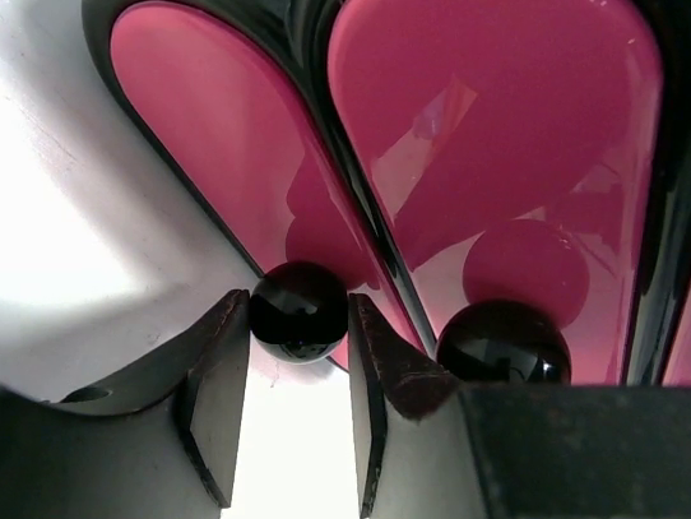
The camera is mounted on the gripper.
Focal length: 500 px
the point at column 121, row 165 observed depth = 130 mm
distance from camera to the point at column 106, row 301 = 132 mm
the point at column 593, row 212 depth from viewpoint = 88 mm
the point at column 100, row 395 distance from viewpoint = 70 mm
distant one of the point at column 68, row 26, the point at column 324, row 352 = The point at column 324, row 352
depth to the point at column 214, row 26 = 86 mm
